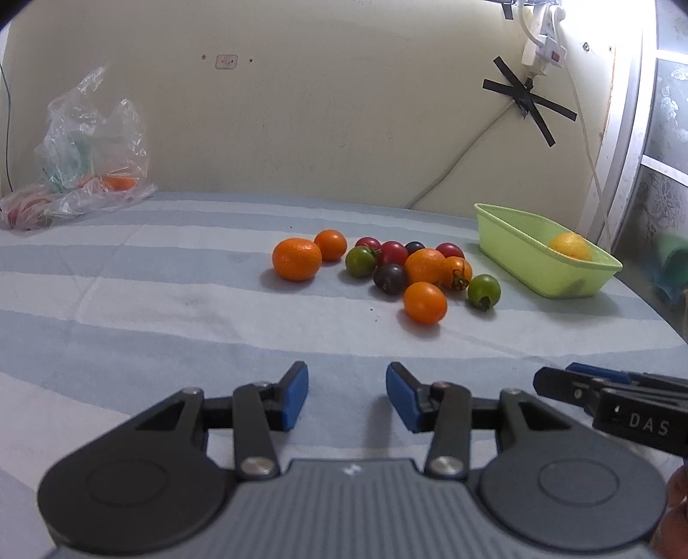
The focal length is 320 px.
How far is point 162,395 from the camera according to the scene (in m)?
0.138

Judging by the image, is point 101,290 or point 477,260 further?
point 477,260

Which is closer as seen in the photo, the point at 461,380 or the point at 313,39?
the point at 461,380

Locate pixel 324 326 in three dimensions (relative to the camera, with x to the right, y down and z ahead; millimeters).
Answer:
(-17, 19, 207)

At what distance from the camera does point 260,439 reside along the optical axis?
0.226 feet

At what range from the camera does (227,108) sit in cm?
39.6

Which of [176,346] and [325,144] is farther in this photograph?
[325,144]

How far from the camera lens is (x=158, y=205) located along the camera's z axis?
367 mm

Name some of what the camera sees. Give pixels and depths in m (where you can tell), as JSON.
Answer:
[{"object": "cable", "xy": [588, 150]}, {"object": "cloth-covered table", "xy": [172, 300], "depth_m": 0.203}, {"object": "light green basket", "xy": [508, 251], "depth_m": 0.321}, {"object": "crumpled clear plastic bag", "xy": [86, 163]}]

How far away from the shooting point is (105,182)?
340 millimetres

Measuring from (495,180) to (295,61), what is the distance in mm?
397

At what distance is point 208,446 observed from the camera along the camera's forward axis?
0.122 metres

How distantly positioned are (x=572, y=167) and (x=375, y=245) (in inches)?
21.46

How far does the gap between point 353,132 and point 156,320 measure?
397mm

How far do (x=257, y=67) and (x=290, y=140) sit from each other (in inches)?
5.18

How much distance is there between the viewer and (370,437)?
0.467ft

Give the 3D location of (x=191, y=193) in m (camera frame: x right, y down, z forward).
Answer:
(-0.247, -0.159, 0.436)

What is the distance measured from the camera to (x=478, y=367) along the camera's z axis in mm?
192
